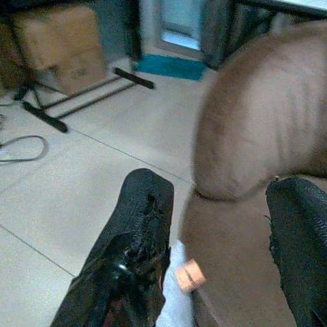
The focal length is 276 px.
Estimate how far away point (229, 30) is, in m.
0.94
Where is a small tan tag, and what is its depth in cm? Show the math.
Position in the image: (190, 275)
Opposite edges: (183, 265), (196, 288)
Apparent size = √((196 - 183)² + (288 - 265)²) = 26 px
True size ≈ 5.0 cm
Depth = focal length · true size / apparent size = 276 · 5.0 / 26 = 53.1 cm
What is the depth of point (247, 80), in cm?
55.6
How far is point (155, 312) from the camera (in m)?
0.07
